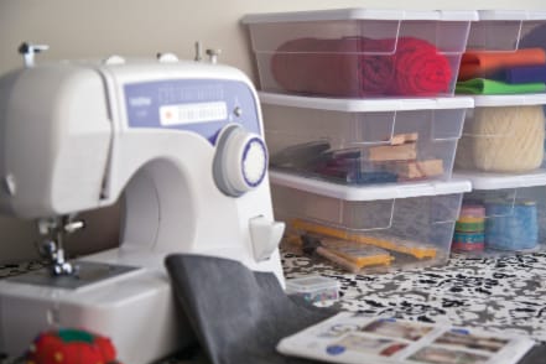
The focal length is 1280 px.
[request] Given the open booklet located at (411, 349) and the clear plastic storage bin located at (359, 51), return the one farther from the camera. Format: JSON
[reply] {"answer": "clear plastic storage bin"}
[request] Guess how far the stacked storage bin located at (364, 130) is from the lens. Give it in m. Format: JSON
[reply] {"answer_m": 1.72}
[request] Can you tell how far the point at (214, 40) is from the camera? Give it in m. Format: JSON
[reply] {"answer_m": 1.84}
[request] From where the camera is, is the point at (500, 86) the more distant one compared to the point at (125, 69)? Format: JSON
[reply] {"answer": true}
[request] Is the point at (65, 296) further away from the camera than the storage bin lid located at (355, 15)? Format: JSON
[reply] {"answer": false}
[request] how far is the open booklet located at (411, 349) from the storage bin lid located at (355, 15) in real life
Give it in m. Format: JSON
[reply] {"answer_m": 0.49}
